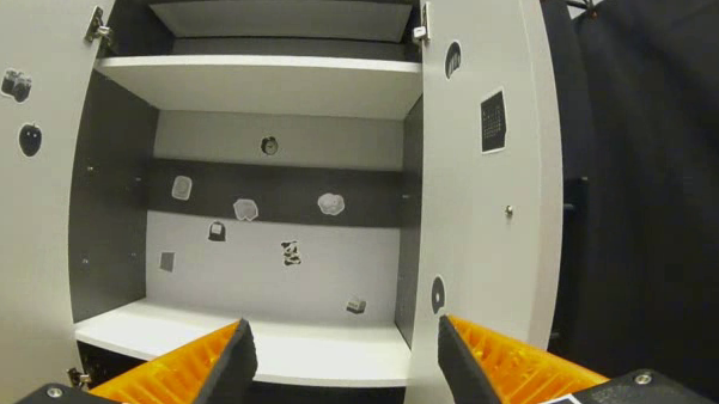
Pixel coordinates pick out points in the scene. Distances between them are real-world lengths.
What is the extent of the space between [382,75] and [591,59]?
3.240ft

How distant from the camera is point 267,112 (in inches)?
28.74

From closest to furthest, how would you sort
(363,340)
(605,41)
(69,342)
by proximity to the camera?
(69,342) < (363,340) < (605,41)

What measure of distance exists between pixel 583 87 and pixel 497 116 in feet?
3.392

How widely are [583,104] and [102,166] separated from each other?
4.119 ft

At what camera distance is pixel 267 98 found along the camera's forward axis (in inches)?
24.29

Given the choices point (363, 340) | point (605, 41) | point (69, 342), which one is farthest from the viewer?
point (605, 41)

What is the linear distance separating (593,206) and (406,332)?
2.515ft

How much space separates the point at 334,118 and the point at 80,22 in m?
0.525

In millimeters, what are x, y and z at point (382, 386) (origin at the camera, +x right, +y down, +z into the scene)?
(35, 305, 494)

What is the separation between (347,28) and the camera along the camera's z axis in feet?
2.151

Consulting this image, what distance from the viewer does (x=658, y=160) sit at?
781 millimetres

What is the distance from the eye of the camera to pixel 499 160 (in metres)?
0.247

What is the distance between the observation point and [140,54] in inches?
22.33

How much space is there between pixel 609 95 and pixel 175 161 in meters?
1.219

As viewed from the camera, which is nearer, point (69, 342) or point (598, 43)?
point (69, 342)

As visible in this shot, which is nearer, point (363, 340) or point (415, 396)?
point (415, 396)

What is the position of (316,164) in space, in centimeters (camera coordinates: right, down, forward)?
(-8.6, -8.5, 76.0)

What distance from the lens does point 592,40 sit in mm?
1013

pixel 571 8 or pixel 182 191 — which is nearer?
pixel 182 191

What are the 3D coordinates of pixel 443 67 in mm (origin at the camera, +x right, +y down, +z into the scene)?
(92, -162, 381)

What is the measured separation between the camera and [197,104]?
664 millimetres

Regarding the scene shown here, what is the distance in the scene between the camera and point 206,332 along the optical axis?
595 mm
